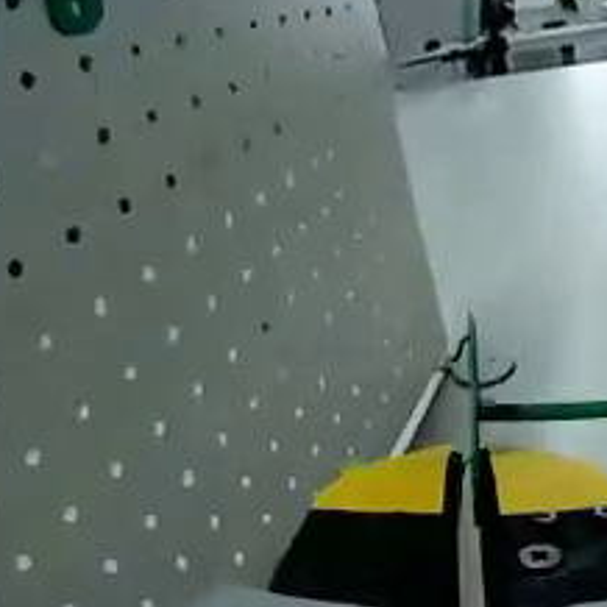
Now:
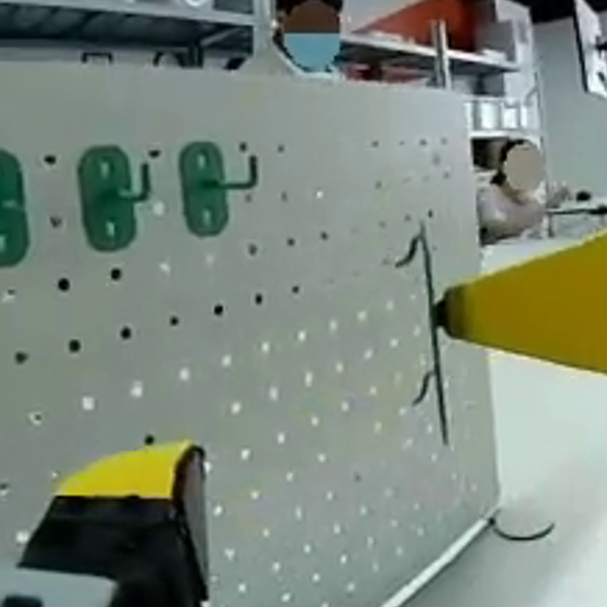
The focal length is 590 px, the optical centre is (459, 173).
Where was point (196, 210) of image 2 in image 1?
[61, 2]
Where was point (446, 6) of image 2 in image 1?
out of view
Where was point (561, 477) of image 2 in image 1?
[502, 309]
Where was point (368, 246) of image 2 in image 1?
[271, 43]
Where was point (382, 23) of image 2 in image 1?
out of view
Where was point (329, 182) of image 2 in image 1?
out of view
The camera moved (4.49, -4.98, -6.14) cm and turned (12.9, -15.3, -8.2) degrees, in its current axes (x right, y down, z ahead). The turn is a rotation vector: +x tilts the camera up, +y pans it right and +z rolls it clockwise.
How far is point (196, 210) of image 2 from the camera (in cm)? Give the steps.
In image 1: (61, 2)
Lens distortion: too large to triangulate
Estimated depth ~ 25.5 cm
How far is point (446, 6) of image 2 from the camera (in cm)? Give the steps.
In image 1: out of view, so can't triangulate
Estimated depth ~ 469.4 cm
